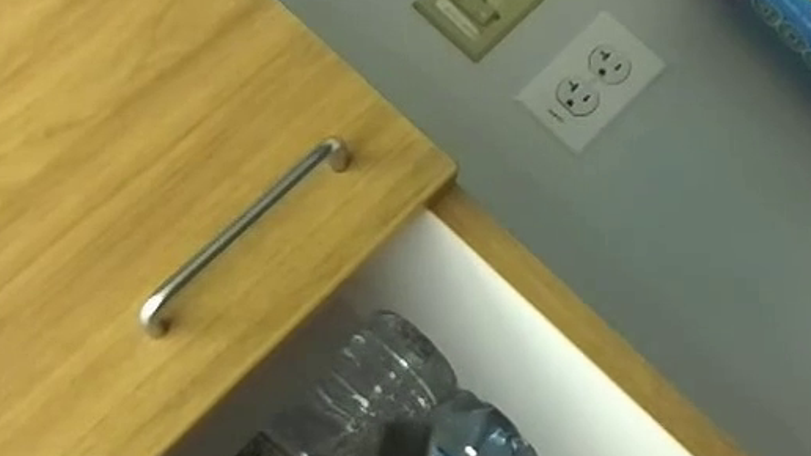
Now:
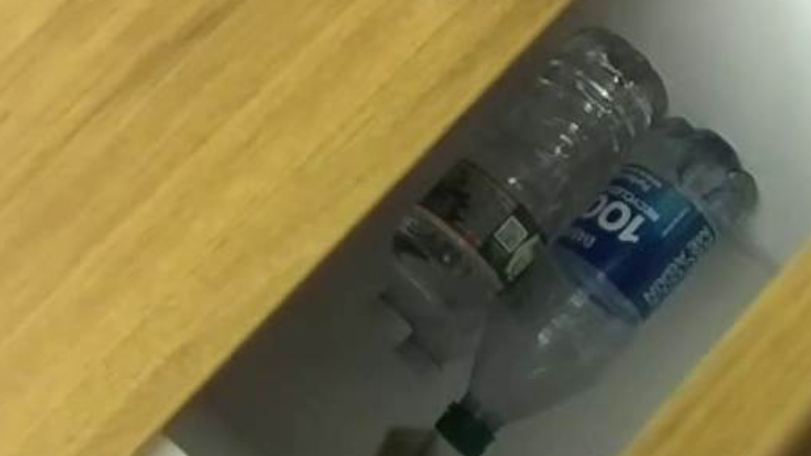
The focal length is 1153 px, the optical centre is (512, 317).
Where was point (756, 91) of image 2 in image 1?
[512, 381]
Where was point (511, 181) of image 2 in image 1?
[302, 455]
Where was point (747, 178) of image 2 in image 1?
[529, 448]
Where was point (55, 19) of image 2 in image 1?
out of view
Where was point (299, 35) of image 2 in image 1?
[32, 375]
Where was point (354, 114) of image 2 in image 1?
[75, 444]
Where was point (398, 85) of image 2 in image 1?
[117, 418]
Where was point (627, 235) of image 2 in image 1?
out of view
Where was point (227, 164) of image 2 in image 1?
out of view
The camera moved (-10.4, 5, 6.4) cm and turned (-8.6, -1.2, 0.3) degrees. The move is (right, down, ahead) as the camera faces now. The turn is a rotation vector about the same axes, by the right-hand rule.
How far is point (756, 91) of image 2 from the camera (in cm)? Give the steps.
In image 1: (512, 381)
Lens distortion: small
Without the rotation = (512, 381) rotated by (8.6, 1.2, -0.3) degrees = (536, 207)
Parallax in x = 536 - 756 = -220 px
Pixels from centre = 536 - 512 = 24 px
Depth = (focal length * move right - pixels from centre * move ahead) / parallax = (1153 * (-10.4) - 24 * 6.4) / (-220) = (-11991.2 - 153.6) / (-220) = -12144.8 / (-220) = 55.2 cm
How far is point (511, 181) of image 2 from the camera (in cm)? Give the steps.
In image 1: (302, 455)
Lens distortion: small
Without the rotation = (302, 455) rotated by (8.6, 1.2, -0.3) degrees = (328, 282)
Parallax in x = 328 - 511 = -183 px
Pixels from centre = 328 - 512 = -184 px
Depth = (focal length * move right - pixels from centre * move ahead) / parallax = (1153 * (-10.4) - (-184) * 6.4) / (-183) = (-11991.2 - (-1177.6)) / (-183) = -10813.6 / (-183) = 59.1 cm
